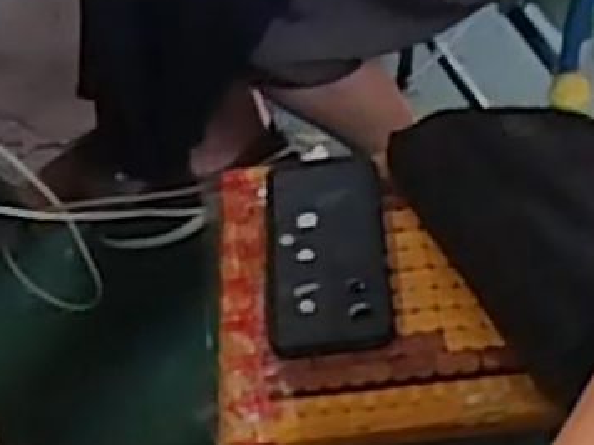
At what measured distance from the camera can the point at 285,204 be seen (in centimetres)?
83.0

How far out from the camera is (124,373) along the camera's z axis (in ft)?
4.457

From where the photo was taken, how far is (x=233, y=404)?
743 millimetres

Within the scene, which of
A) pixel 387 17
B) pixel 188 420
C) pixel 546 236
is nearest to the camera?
pixel 546 236

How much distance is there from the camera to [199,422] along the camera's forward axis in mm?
1272

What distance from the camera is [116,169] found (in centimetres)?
153.2

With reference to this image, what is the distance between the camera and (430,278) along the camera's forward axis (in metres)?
0.778

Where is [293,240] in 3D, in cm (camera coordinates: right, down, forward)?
(-0.2, 1.2, 80.7)

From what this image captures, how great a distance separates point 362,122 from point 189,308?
0.349m

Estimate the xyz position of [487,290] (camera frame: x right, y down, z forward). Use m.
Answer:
(0.117, 0.042, 0.723)

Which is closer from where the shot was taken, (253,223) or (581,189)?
(581,189)

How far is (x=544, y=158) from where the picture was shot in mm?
772

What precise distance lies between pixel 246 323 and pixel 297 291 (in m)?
0.039

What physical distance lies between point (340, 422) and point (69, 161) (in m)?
0.884

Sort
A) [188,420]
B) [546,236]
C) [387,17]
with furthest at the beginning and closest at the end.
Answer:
[188,420] > [387,17] > [546,236]

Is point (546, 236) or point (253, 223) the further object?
point (253, 223)

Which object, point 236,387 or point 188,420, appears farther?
point 188,420

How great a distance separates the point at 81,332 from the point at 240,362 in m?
0.661

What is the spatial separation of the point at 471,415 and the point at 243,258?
0.203m

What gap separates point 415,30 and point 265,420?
0.517 m

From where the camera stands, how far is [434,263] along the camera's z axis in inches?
31.07

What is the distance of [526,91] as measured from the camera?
1757mm

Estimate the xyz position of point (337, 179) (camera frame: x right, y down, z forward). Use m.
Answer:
(0.028, -0.030, 0.840)
